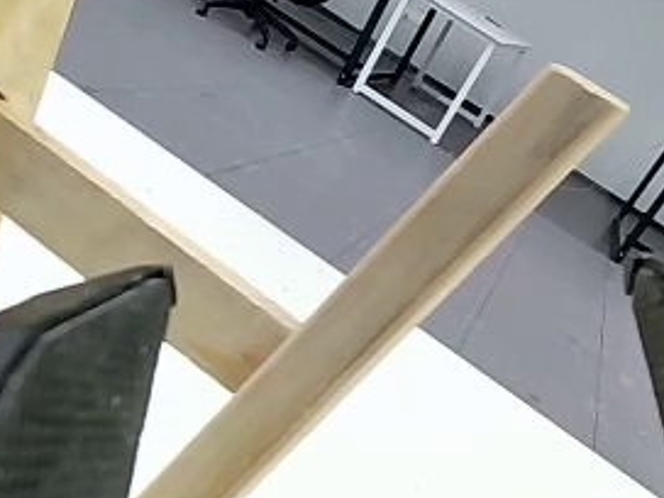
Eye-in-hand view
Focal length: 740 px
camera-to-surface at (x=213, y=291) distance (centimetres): 19.6
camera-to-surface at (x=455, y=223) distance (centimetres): 15.7
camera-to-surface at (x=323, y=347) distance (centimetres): 17.6
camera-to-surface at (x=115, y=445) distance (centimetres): 9.1
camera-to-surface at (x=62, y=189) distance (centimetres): 20.7
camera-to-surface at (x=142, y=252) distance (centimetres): 20.3
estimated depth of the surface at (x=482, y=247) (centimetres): 15.7
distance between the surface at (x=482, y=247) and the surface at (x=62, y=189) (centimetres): 11.6
